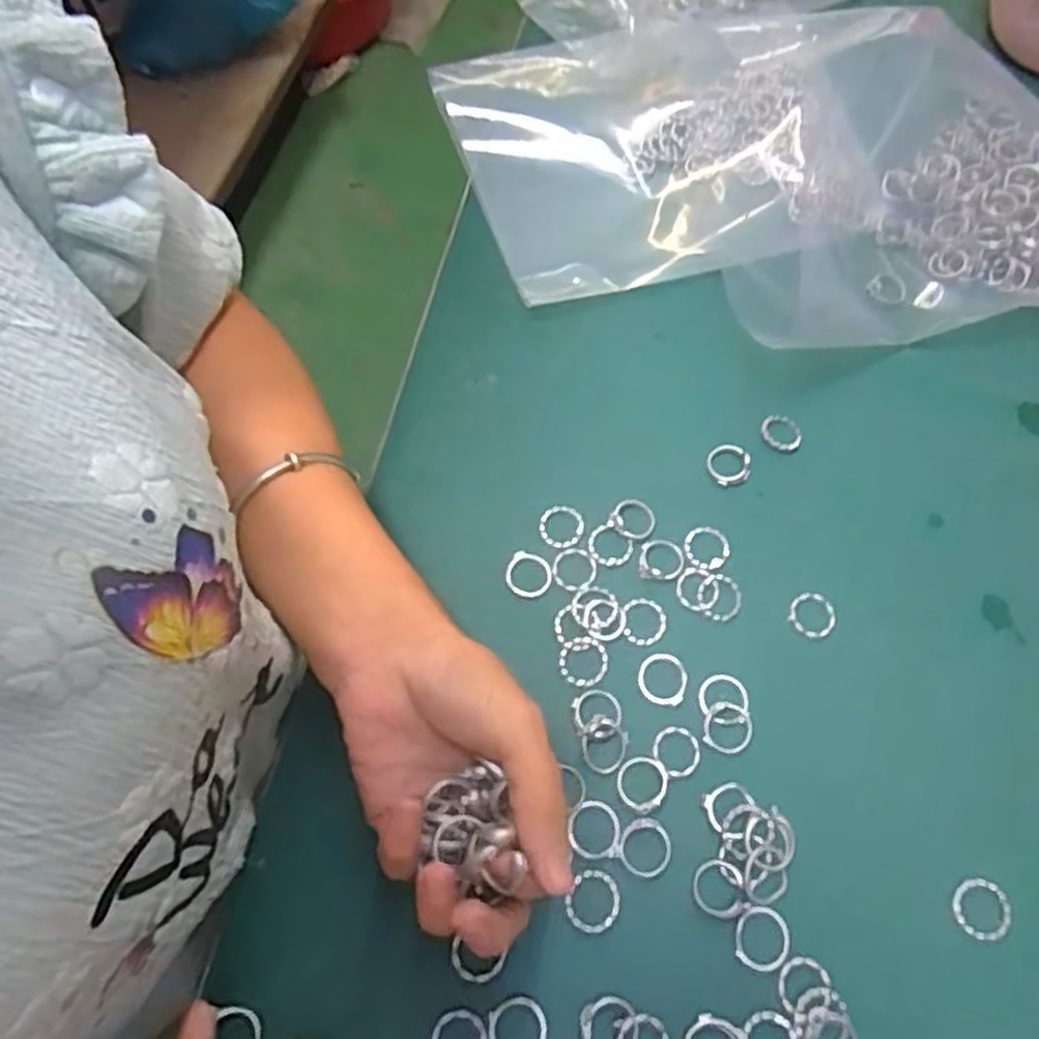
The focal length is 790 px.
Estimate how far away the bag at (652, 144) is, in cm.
50.7
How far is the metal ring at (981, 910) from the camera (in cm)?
32.6
